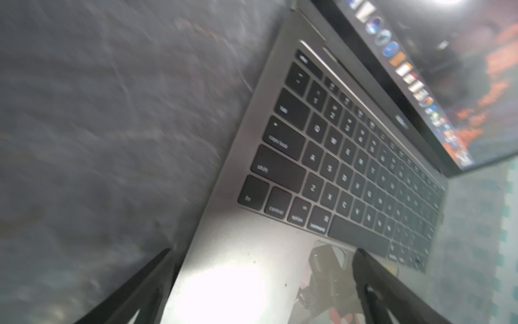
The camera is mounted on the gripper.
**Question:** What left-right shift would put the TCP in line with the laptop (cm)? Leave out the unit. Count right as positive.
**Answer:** 11

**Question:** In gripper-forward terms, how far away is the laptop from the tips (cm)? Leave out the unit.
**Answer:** 11

